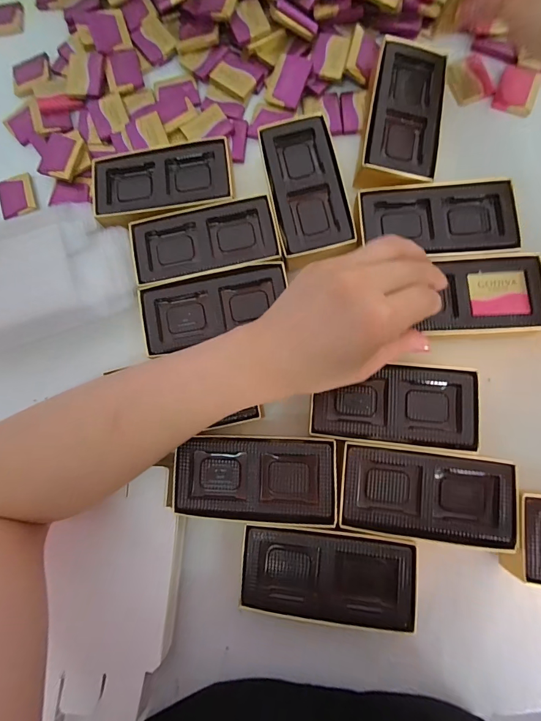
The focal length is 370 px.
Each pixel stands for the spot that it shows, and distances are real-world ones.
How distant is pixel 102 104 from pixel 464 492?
1.444ft

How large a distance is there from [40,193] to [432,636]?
487mm

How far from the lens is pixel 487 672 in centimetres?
25.6

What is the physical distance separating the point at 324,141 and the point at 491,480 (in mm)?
282

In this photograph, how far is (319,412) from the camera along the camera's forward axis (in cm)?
26.2

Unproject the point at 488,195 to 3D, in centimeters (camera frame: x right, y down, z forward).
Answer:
(16.4, -12.4, 27.7)

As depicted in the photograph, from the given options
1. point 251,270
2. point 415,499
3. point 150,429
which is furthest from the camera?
point 251,270

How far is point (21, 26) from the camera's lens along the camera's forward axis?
37.1 cm

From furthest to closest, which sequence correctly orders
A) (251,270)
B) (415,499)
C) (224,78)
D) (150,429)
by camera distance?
1. (224,78)
2. (251,270)
3. (415,499)
4. (150,429)

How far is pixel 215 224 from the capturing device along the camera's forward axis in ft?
0.957

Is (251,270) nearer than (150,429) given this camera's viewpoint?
No

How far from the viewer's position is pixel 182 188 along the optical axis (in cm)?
30.1

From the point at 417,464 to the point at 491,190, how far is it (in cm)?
21.2

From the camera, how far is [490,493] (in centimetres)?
24.9

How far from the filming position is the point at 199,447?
0.875 ft

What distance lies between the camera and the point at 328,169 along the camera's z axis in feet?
0.950

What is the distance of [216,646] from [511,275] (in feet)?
1.137

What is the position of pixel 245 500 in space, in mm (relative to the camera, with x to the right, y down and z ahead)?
(-18, 99, 259)

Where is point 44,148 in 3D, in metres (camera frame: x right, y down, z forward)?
(-0.207, -0.195, 0.338)

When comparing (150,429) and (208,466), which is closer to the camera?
(150,429)

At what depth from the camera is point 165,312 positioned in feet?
0.938

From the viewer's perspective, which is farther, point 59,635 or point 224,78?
point 224,78

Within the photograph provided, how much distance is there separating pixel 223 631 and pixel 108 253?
30.5 cm
